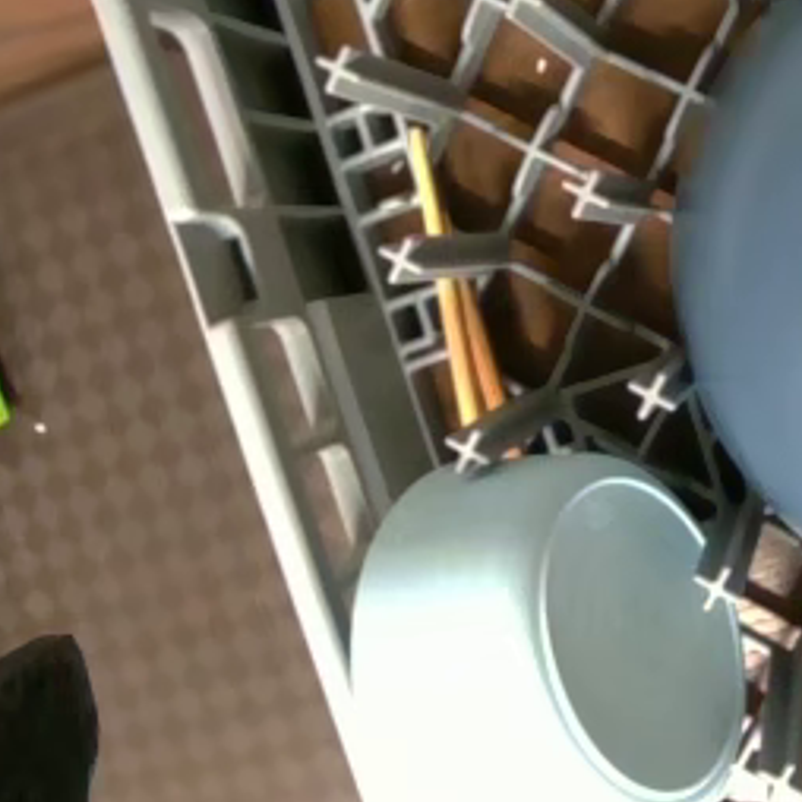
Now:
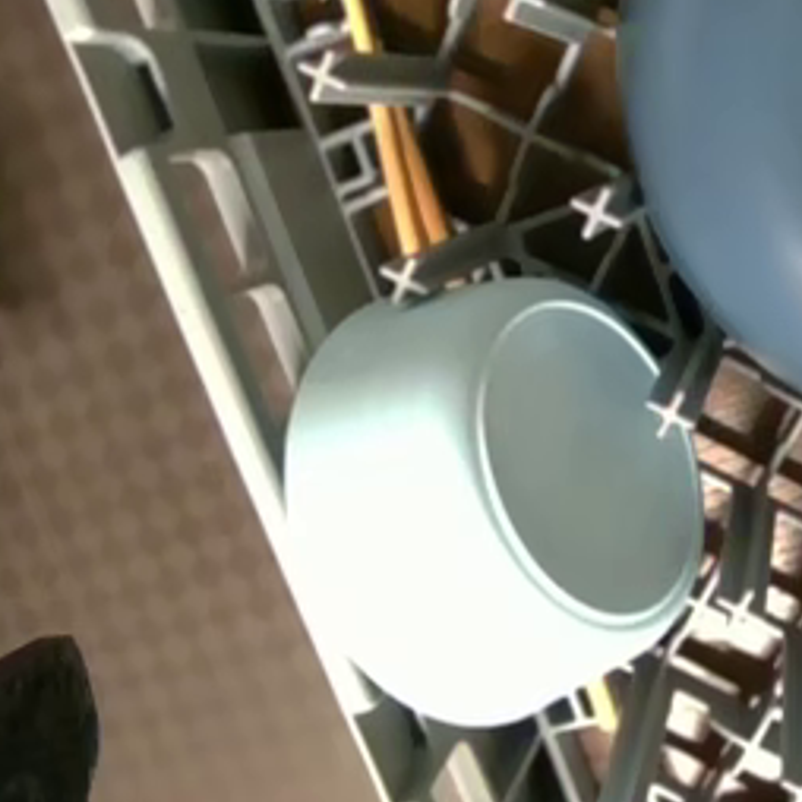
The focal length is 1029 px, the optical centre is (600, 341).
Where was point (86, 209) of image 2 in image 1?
[161, 356]
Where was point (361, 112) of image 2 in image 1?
[428, 283]
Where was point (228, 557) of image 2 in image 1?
[270, 698]
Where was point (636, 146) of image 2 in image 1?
[687, 328]
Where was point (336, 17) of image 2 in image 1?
[406, 190]
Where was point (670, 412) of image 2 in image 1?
[717, 586]
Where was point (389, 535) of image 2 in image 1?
[448, 702]
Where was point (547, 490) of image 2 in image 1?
[600, 662]
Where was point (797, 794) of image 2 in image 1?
out of view
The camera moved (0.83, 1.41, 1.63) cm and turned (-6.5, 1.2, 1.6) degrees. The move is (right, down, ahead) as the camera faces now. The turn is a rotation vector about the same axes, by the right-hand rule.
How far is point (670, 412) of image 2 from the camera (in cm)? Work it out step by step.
In image 1: (717, 586)
Lens distortion: small
Corrected for the turn = (717, 586) rotated by (6.5, -1.2, -1.6) degrees = (698, 462)
Shift in y = 462 - 412 = 50 px
Pixels from centre = 462 - 341 = 121 px
Depth = (focal length * move down - pixels from centre * move ahead) / shift = (1029 * 1.41 - 121 * 1.63) / 50 = (1450.89 - 197.23) / 50 = 1253.66 / 50 = 25.1 cm
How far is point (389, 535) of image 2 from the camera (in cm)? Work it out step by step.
In image 1: (448, 702)
Lens distortion: small
Corrected for the turn = (448, 702) rotated by (6.5, -1.2, -1.6) degrees = (439, 581)
Shift in x = 439 - 389 = 50 px
Pixels from centre = 439 - 600 = -161 px
Depth = (focal length * move right - pixels from centre * move ahead) / shift = (1029 * 0.83 - (-161) * 1.63) / 50 = (854.07 - (-262.43)) / 50 = 1116.5 / 50 = 22.3 cm
